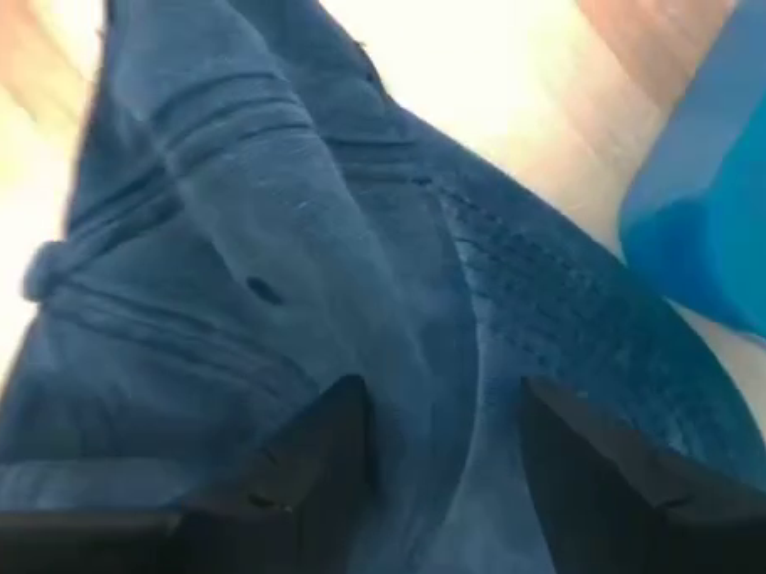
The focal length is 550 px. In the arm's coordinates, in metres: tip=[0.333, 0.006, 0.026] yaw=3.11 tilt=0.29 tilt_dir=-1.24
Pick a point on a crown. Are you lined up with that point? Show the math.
Crown: pixel (434, 412)
Where the gripper would land: (449, 380)
Offset right in the picture: about -0.004 m
Offset up in the picture: about -0.007 m
Picture right, in the arm's axes = (cos(yaw), sin(yaw)) = (cos(3.11), sin(3.11)) = (-1.000, 0.032)
Picture up, in the arm's axes = (-sin(yaw), cos(yaw)) = (-0.032, -1.000)
Move = offset right * picture right + offset up * picture up = -0.004 * (-1.000, 0.032) + (-0.007) * (-0.032, -1.000) = (0.004, 0.007) m
Goal = tip + move = (0.333, 0.006) + (0.004, 0.007) = (0.337, 0.013) m
Length of the move = sqrt(0.004^2 + 0.007^2) = 0.008 m
Lined up (within 0.02 m)? 0.008 < 0.02, so yes
